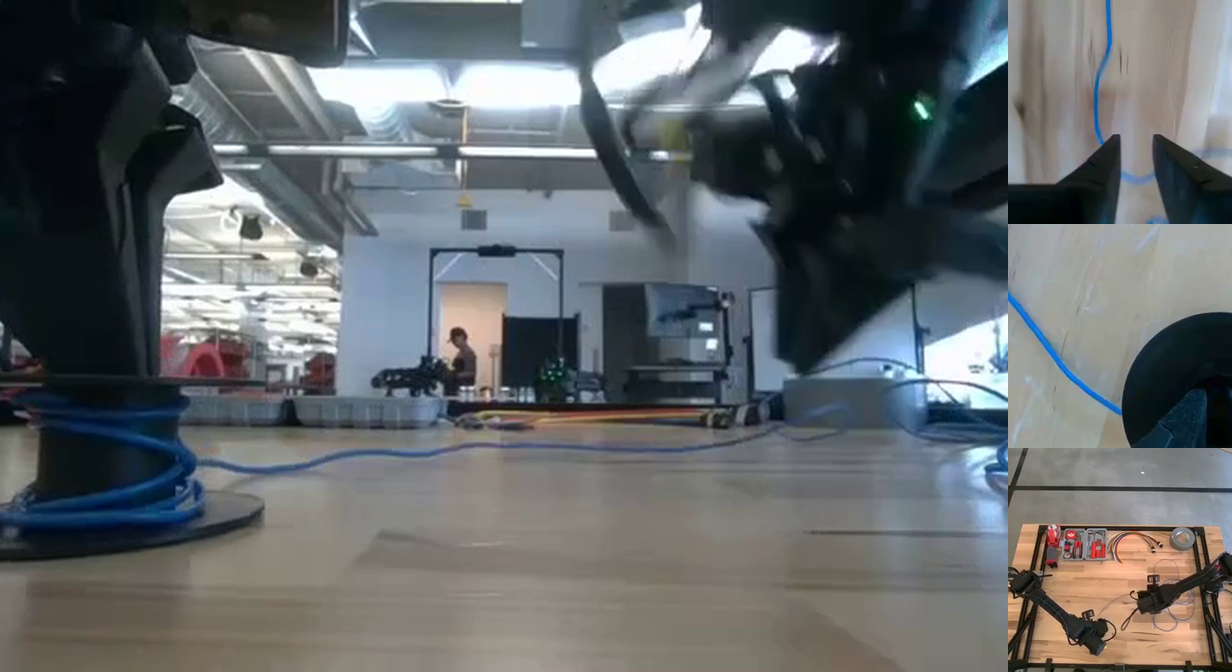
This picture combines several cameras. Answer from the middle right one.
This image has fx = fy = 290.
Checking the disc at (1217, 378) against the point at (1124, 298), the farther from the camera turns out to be the point at (1124, 298).
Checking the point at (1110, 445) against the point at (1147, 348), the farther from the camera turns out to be the point at (1110, 445).
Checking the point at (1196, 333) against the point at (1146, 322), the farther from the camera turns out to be the point at (1146, 322).
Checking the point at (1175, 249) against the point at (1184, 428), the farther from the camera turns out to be the point at (1175, 249).
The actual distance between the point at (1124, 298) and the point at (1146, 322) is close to 15 millimeters.
